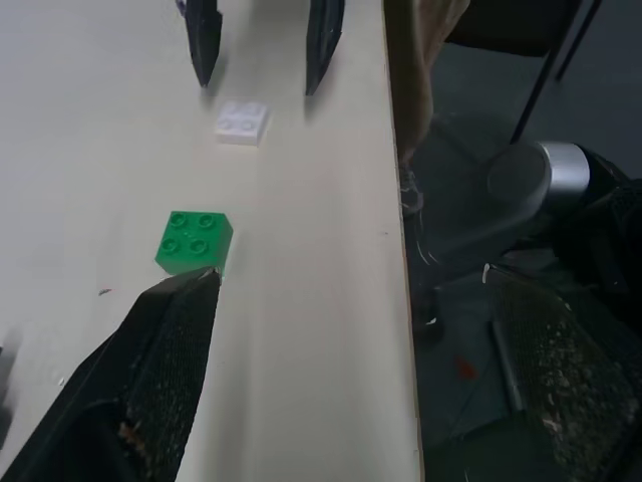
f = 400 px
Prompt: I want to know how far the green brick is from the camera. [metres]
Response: Approx. 0.200 meters.

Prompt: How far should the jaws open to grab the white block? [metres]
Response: Approx. 0.032 meters.

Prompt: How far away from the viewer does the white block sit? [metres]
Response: Approx. 0.260 meters.

